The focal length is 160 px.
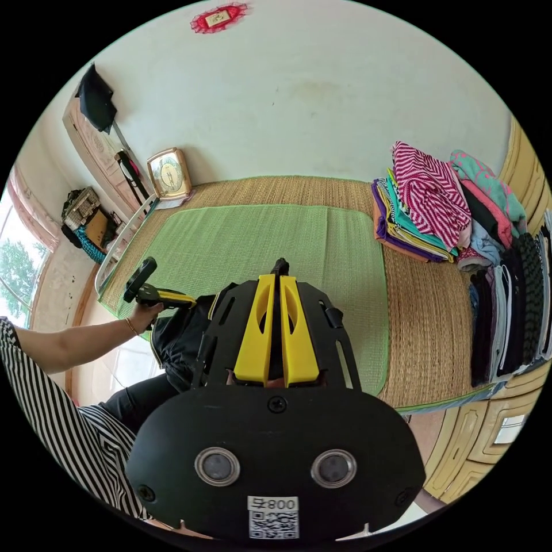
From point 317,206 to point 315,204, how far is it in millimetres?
23

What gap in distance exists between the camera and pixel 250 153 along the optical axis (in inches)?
37.81

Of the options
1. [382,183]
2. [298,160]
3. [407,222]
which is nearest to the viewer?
[407,222]

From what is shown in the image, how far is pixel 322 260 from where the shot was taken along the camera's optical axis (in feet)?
2.339

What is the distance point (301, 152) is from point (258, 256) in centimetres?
79.8

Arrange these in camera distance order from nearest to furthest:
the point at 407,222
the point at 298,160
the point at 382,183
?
the point at 407,222, the point at 382,183, the point at 298,160

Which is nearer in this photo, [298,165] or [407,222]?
[407,222]

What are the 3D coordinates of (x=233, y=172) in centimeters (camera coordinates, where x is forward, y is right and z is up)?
(114.0, -34.8, 88.4)

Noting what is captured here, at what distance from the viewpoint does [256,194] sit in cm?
103.9

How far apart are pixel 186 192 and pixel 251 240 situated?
96.9 centimetres

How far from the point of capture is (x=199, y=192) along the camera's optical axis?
4.031 ft

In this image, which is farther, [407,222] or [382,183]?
[382,183]

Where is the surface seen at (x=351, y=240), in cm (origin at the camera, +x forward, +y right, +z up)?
(73.8, 37.8, 19.7)

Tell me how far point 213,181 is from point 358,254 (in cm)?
134.8

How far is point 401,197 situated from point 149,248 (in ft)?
5.262

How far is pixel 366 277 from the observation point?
0.637 m

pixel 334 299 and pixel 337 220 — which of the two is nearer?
pixel 334 299

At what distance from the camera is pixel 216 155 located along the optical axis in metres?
1.005

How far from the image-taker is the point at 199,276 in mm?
796

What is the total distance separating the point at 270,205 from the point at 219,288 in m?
0.600

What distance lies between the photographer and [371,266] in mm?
656

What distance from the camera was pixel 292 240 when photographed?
794 millimetres

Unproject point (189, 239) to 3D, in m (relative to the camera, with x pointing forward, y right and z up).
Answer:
(0.952, -0.562, 0.263)
